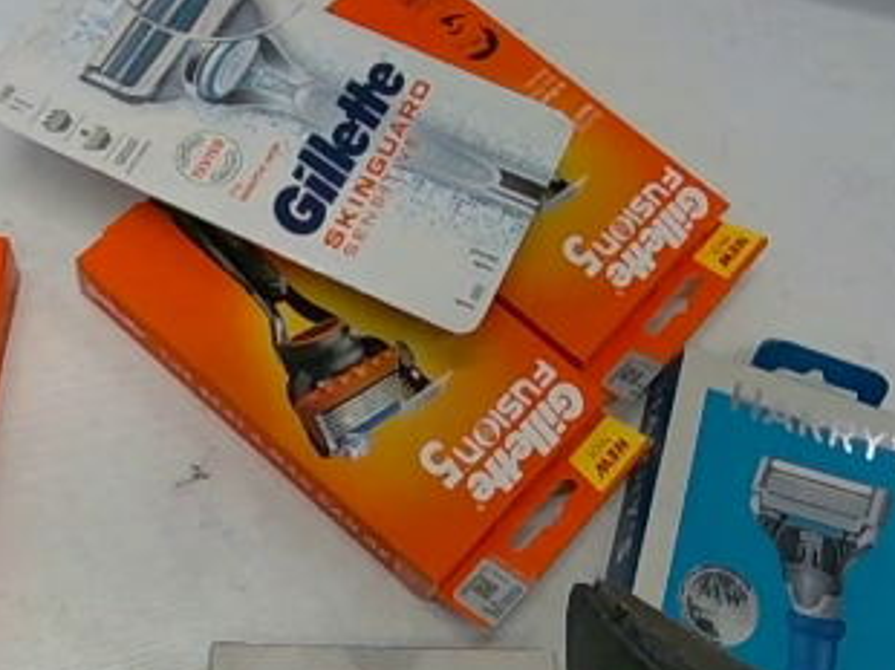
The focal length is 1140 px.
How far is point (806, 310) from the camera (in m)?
0.465
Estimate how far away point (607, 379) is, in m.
0.422
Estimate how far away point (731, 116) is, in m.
0.494
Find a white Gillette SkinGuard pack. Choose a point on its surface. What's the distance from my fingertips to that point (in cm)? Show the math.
Where the fingertips would meet: at (270, 600), depth ≈ 14.9 cm
White Gillette SkinGuard pack: at (376, 166), depth ≈ 40.7 cm
Forward = object depth - fingertip depth = 40.7 - 14.9 = 25.8 cm
Right of the fingertips ≈ 2.9 cm
Down from the fingertips ≈ -12.6 cm
Distance = √(forward² + right² + down²) = √(25.8² + 2.9² + (-12.6)²) = 28.9 cm
